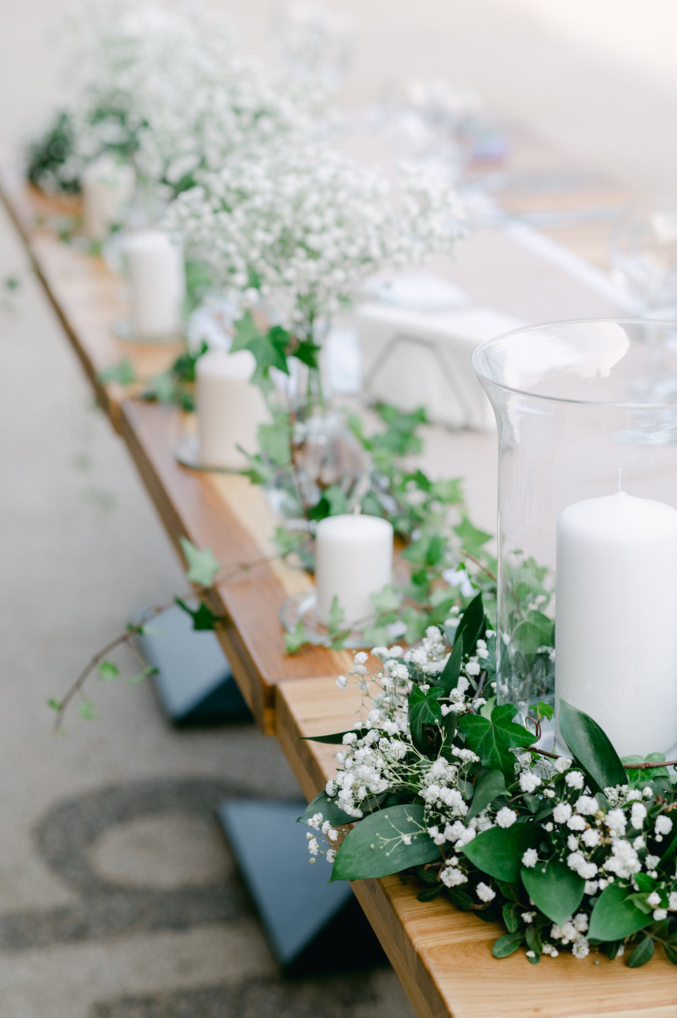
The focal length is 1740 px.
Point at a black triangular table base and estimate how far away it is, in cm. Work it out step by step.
Position in the image: (295, 891)
Edges: (234, 799), (348, 968)
Apparent size = √((348 − 234)² + (968 − 799)²) = 204 px
Physical size ≈ 23.2 cm
Distance from the camera = focal length × physical size / apparent size = 1740 × 23.2 / 204 = 197.9 cm
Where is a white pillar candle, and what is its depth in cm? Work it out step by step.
Position in the image: (227, 407)
Edges: (227, 352), (228, 467)
Apparent size = √((228 − 227)² + (467 − 352)²) = 115 px
Physical size ≈ 11.0 cm
Distance from the camera = focal length × physical size / apparent size = 1740 × 11.0 / 115 = 166.4 cm
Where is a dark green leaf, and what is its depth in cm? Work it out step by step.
Position in the image: (385, 844)
Edges: (332, 870), (424, 828)
Apparent size = √((424 − 332)² + (870 − 828)²) = 101 px
Physical size ≈ 6.4 cm
Distance from the camera = focal length × physical size / apparent size = 1740 × 6.4 / 101 = 110.3 cm
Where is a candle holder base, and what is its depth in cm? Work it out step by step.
Position in the image: (313, 624)
Edges: (282, 604), (367, 647)
Apparent size = √((367 − 282)² + (647 − 604)²) = 95 px
Physical size ≈ 7.9 cm
Distance from the camera = focal length × physical size / apparent size = 1740 × 7.9 / 95 = 144.7 cm
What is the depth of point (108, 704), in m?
2.485
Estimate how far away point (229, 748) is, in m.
2.367
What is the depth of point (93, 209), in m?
2.613
